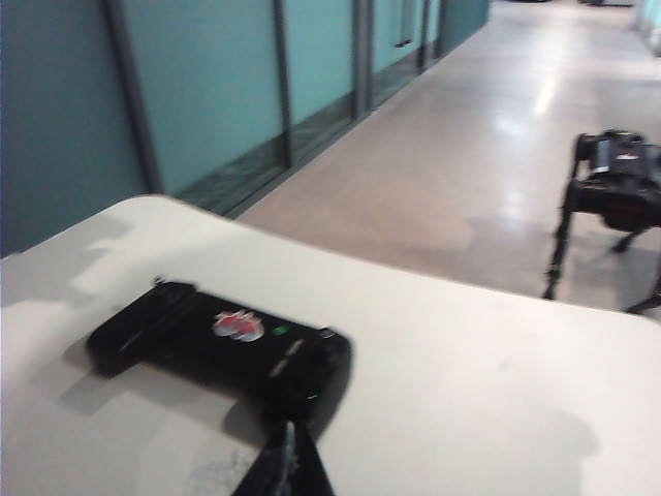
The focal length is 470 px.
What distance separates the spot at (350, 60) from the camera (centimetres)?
267 centimetres.
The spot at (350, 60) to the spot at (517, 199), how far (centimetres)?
126 centimetres.
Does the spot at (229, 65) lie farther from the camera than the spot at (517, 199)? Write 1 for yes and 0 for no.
0
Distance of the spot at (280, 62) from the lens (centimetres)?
205 centimetres.
